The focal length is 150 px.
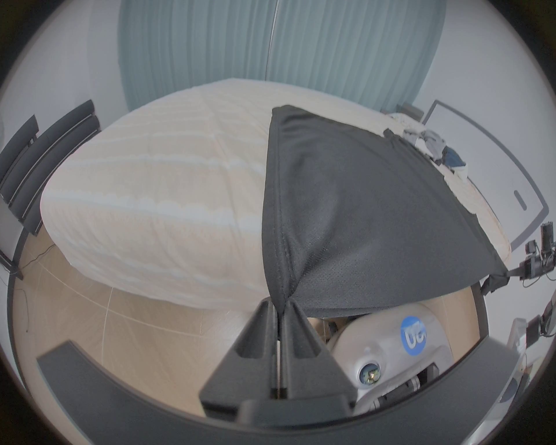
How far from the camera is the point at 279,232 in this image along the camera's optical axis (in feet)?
0.384

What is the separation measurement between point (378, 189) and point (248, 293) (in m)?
0.217

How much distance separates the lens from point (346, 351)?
215mm

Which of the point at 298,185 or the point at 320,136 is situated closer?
the point at 298,185

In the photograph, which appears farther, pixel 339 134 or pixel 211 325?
pixel 211 325

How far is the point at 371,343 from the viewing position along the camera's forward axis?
0.212m

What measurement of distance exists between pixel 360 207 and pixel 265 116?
28.4 centimetres

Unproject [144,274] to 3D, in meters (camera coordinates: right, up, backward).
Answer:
(-0.167, -0.066, -0.145)

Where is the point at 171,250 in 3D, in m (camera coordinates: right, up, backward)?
(-0.099, -0.026, -0.121)

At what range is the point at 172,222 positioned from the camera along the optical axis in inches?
4.67

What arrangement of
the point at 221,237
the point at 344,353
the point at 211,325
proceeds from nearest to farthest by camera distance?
the point at 221,237
the point at 344,353
the point at 211,325

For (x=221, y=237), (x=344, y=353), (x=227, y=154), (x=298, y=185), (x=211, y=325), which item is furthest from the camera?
(x=211, y=325)

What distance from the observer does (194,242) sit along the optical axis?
121 mm

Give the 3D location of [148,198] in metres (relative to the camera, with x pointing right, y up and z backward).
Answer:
(-0.129, 0.024, -0.121)

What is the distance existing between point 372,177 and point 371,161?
4.6 cm

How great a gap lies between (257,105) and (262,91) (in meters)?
0.303

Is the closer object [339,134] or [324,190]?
[324,190]

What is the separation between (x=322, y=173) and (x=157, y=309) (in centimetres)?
61.9

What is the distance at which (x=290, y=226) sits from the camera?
12.5cm

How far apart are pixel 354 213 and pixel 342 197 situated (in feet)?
0.071

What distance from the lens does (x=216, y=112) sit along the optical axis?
27.6 cm

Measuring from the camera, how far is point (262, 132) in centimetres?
23.6

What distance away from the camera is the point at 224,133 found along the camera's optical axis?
0.701ft
